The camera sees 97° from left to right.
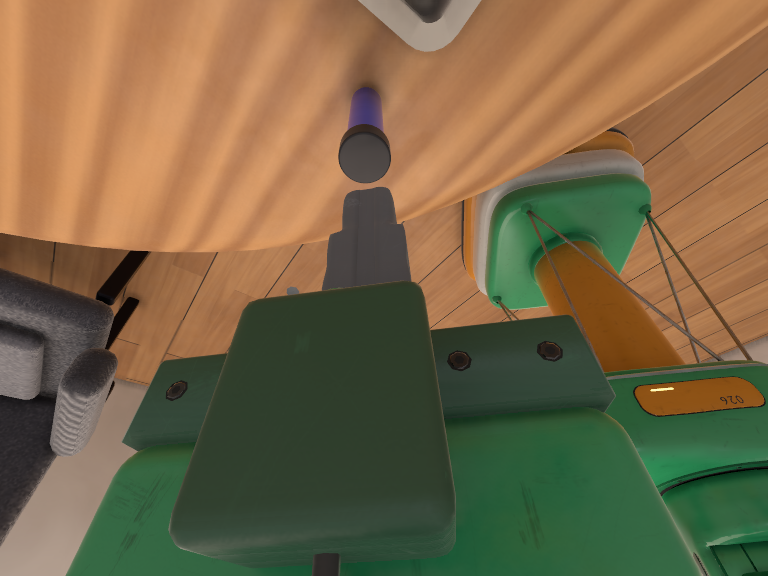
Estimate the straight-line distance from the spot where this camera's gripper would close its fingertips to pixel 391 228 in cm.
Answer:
3.7

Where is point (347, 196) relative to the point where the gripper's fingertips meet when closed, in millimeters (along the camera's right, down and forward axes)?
(-10, -5, -13)

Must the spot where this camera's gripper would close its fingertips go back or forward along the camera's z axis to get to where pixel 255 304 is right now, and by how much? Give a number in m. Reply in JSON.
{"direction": "back", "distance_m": 0.097}

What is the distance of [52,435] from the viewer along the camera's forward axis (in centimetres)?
96.5

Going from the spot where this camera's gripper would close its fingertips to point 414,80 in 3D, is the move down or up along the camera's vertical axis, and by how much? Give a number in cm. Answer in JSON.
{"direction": "up", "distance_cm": 11.0}

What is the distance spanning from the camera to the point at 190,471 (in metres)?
0.040

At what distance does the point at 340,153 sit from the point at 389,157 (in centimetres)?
2.6

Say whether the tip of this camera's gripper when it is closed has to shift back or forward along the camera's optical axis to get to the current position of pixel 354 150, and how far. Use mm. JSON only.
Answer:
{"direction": "forward", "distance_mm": 23}

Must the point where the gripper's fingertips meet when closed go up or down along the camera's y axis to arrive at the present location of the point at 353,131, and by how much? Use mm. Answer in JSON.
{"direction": "up", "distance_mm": 47}

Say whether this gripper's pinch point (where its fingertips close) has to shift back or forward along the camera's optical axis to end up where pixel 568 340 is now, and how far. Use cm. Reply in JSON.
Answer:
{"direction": "back", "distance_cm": 8.6}

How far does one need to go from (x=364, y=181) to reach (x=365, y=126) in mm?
28

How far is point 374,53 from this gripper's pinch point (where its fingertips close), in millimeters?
139

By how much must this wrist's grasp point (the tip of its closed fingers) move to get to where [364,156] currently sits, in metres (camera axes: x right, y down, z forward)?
(-0.005, -0.036, 0.025)

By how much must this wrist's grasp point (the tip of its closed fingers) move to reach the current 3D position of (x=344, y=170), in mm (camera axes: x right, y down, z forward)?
(-16, -31, 30)

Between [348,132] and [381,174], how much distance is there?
0.089 ft

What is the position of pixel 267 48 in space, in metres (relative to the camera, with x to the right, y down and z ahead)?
(-0.075, -0.154, 0.220)

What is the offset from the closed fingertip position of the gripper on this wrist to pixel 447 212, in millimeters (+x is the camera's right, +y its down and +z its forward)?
(223, -227, 1021)

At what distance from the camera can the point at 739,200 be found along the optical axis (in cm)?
117.2

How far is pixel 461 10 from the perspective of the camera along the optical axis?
18.2cm

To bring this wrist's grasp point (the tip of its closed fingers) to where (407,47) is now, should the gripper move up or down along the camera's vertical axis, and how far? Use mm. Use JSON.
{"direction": "up", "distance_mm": 123}
